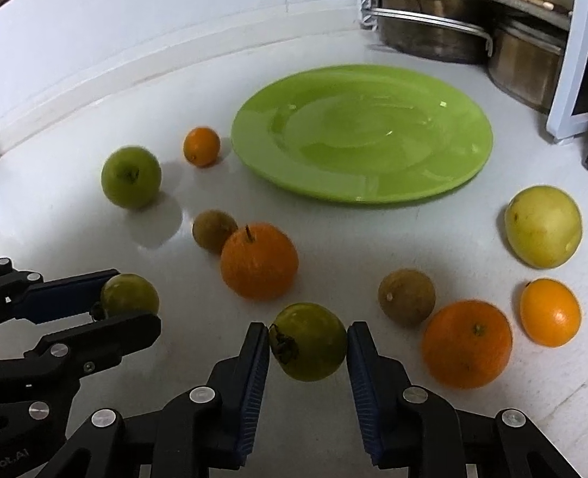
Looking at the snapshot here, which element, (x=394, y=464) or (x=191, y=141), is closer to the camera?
(x=394, y=464)

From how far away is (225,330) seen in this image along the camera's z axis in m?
0.175

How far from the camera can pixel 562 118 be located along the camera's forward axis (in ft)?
0.699

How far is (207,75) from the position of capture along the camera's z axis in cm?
42.3

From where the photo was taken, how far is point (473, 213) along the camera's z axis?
8.05 inches

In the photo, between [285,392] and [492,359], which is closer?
[492,359]

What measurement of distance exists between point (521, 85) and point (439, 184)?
0.232 meters

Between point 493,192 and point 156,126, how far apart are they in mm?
342

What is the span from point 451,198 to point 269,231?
13.3 cm

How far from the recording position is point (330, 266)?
7.60 inches

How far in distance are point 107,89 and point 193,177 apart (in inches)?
13.68

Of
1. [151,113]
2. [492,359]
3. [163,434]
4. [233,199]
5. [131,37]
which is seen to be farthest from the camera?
[131,37]

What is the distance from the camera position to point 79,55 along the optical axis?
400 millimetres

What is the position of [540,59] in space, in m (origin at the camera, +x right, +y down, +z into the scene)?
(0.258, -0.192, 0.244)

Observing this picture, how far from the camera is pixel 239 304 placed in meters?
0.184

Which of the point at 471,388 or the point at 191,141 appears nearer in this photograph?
the point at 471,388

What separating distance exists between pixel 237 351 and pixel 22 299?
11.1 centimetres

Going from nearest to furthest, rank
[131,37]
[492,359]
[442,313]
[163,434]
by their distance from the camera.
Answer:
[163,434]
[492,359]
[442,313]
[131,37]

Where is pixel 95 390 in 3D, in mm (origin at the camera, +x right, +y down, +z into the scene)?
(-117, 87, 156)

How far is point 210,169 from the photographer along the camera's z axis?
0.270 metres

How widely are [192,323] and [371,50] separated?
0.435 metres

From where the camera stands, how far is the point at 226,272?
170 millimetres

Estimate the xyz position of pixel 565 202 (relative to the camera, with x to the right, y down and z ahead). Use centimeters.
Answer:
(15.2, -2.1, 14.1)
